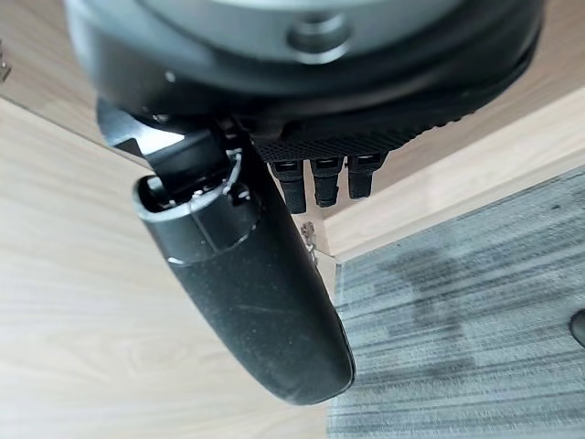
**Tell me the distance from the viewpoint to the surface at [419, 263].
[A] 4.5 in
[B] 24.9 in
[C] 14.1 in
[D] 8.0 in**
B

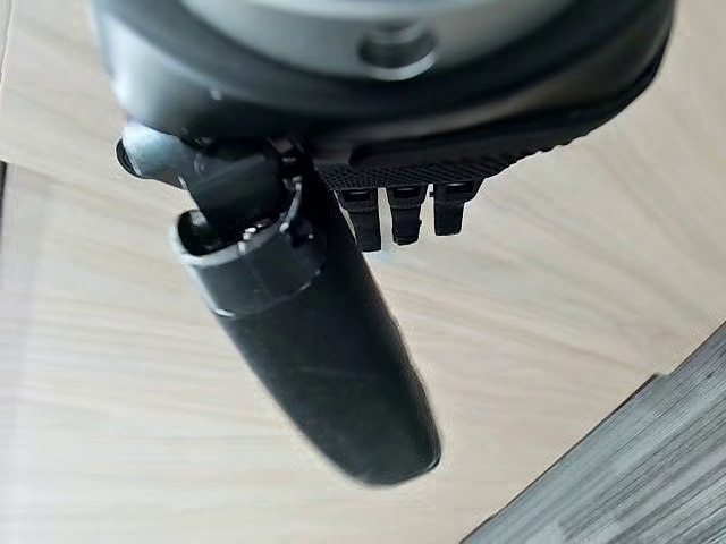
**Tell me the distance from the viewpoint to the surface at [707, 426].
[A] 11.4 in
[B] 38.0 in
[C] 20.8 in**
C

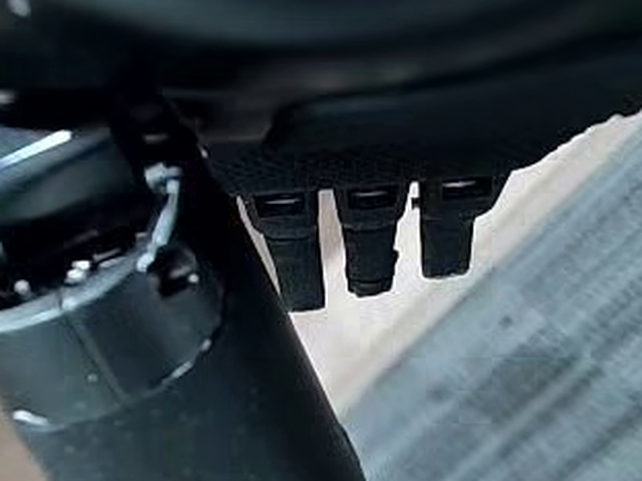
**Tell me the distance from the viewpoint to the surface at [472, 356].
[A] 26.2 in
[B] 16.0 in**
A

